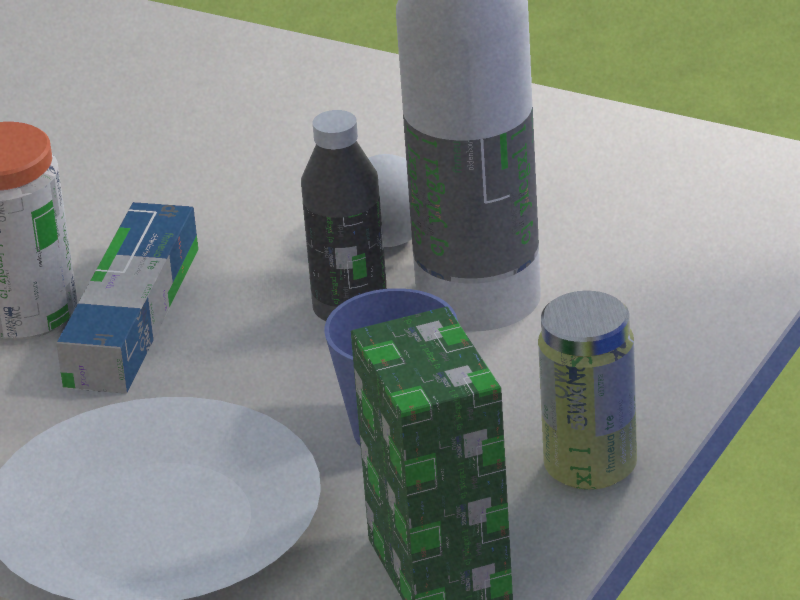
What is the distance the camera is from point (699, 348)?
86.41 inches

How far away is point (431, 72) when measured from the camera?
83.41 inches

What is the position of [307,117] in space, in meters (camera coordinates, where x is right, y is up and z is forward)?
(-0.071, 0.141, 2.480)

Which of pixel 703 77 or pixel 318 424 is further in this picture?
pixel 703 77

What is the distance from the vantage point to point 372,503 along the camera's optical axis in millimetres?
2008

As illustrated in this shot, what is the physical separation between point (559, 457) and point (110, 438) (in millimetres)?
301

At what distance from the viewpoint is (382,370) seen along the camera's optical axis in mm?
1915

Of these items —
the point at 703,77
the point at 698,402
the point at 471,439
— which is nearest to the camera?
the point at 471,439

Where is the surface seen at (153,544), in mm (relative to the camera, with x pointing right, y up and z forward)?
(-157, -156, 2048)

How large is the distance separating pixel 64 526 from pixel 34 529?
2.1cm

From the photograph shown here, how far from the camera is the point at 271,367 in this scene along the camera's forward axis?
220.8 centimetres

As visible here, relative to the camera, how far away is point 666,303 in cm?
224.2

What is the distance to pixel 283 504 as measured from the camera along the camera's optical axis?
2059 millimetres

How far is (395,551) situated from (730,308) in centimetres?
37.4

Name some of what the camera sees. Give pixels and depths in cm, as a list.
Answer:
- plate (155, 500): 208.6 cm
- box (128, 298): 221.9 cm

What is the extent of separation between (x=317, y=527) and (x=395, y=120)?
19.72 inches

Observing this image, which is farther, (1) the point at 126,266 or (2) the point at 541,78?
(2) the point at 541,78

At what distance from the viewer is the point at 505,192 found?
2171mm
